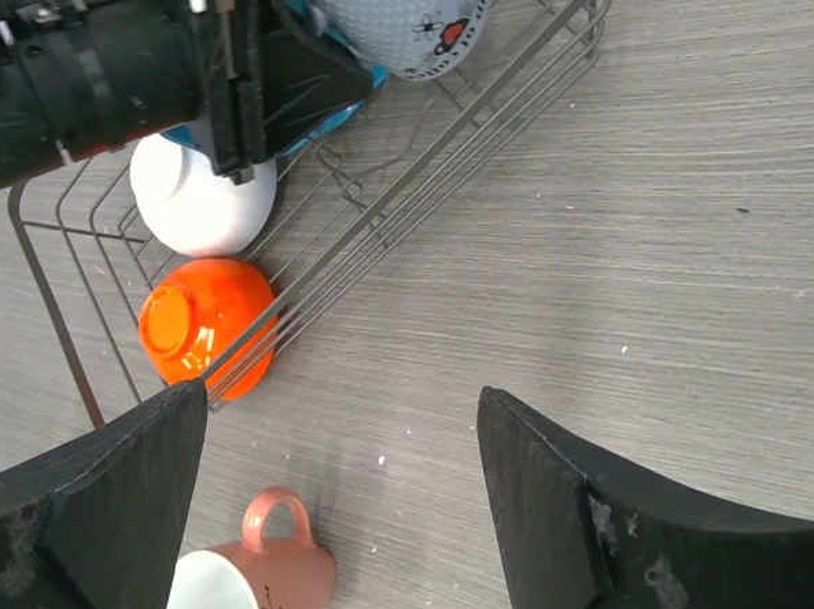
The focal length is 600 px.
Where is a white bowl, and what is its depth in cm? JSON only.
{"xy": [206, 213], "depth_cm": 42.3}
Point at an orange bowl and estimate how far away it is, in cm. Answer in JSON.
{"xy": [210, 298], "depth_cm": 41.1}
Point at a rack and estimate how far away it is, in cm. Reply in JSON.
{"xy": [360, 192], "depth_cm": 43.7}
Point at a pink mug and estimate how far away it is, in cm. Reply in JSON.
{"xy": [250, 595], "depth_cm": 33.6}
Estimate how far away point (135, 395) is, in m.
0.546
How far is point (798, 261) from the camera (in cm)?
30.0
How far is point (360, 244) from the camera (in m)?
0.431
